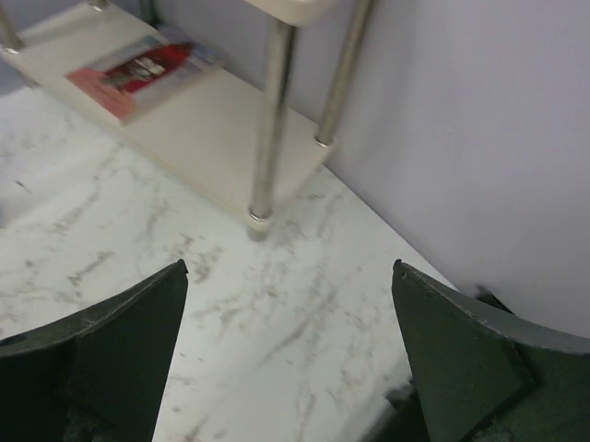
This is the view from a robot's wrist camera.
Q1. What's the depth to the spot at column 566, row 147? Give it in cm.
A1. Roughly 32.2 centimeters.

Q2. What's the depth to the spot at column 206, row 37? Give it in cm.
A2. Roughly 63.5 centimeters.

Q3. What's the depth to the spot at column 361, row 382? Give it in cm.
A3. Roughly 45.5 centimeters.

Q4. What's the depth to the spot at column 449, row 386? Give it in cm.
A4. Roughly 9.6 centimeters.

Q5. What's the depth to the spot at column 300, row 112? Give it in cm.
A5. Roughly 56.9 centimeters.

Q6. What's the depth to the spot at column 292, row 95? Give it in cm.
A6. Roughly 56.0 centimeters.

